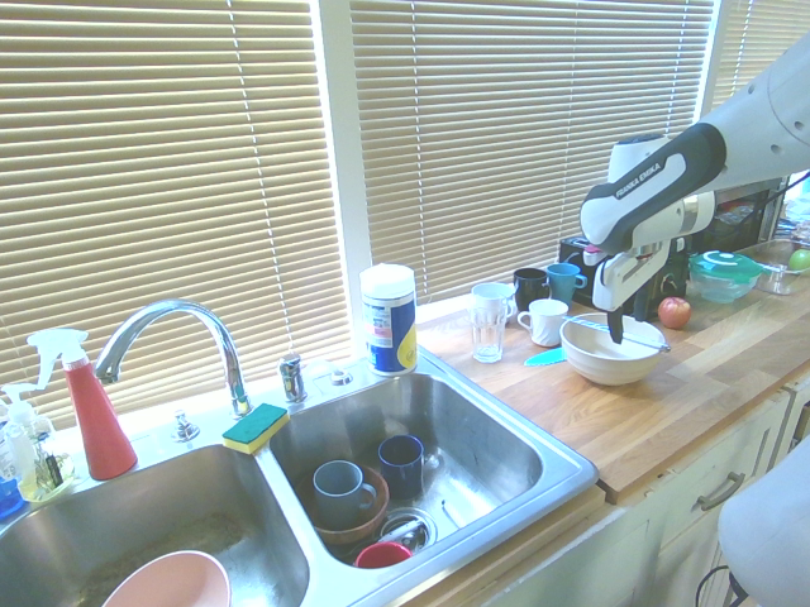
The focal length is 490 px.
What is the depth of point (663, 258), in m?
0.87
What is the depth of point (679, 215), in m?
0.64
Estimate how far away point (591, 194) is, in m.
0.67
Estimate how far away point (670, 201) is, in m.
0.55
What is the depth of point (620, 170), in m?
0.72
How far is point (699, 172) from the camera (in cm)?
49.8
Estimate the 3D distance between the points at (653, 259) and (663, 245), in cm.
3.6
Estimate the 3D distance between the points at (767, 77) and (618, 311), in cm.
43.2
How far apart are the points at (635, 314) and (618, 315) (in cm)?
11.5
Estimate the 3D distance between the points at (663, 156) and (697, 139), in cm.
4.3
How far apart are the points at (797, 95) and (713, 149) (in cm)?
7.8
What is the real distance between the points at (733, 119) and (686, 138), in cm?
4.2
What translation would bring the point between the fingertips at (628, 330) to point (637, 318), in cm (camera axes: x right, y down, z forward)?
2.5, -2.2, 1.9
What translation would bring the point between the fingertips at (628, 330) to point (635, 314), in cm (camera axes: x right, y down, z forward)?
2.2, -2.9, 1.8
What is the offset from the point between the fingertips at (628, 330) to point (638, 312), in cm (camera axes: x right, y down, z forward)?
2.4, -3.2, 1.3
